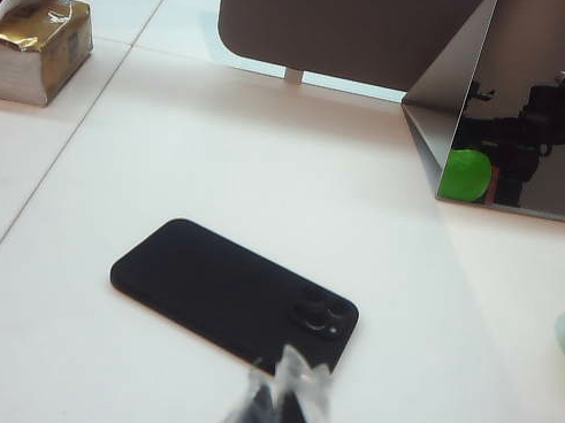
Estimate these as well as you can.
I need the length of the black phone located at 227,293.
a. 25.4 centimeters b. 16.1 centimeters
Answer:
b.
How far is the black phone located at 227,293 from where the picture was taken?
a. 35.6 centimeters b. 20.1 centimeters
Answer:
a.
